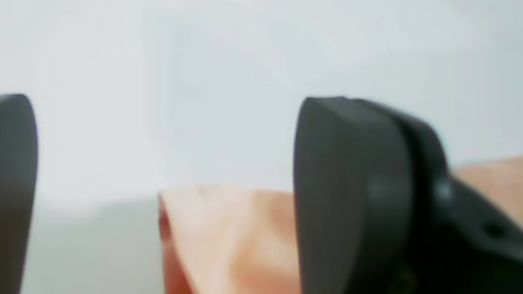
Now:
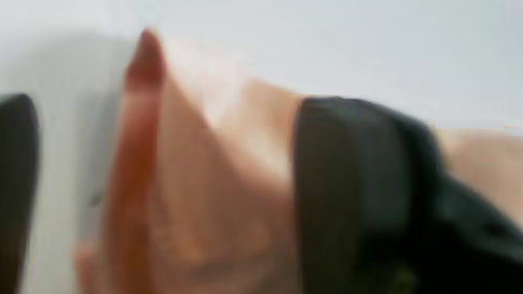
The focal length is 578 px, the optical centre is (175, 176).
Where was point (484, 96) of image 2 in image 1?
[473, 131]
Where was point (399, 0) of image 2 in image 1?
[385, 80]
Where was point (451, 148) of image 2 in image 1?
[457, 177]
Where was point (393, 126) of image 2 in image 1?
on the gripper
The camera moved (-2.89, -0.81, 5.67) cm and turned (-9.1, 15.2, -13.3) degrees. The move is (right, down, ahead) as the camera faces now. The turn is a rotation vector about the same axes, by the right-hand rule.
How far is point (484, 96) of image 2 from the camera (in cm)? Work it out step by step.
Same point in image 1: (473, 131)
Lens distortion: small
Corrected for the turn = (473, 131) rotated by (9.1, -15.2, 13.3) degrees = (315, 94)
Disparity in x = 315 − 484 = -169 px
Pixels from centre = 315 − 175 = 140 px
Depth = (focal length × move right − pixels from centre × move ahead) / disparity = (578 × (-2.89) − 140 × 5.67) / (-169) = (-1670.42 − 793.8) / (-169) = -2464.22 / (-169) = 14.6 cm
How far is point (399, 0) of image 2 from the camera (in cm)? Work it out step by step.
Same point in image 1: (385, 80)
Lens distortion: small
Corrected for the turn = (385, 80) rotated by (9.1, -15.2, 13.3) degrees = (254, 25)
Disparity in x = 254 − 399 = -145 px
Pixels from centre = 254 − 175 = 79 px
Depth = (focal length × move right − pixels from centre × move ahead) / disparity = (578 × (-2.89) − 79 × 5.67) / (-145) = (-1670.42 − 447.93) / (-145) = -2118.35 / (-145) = 14.6 cm
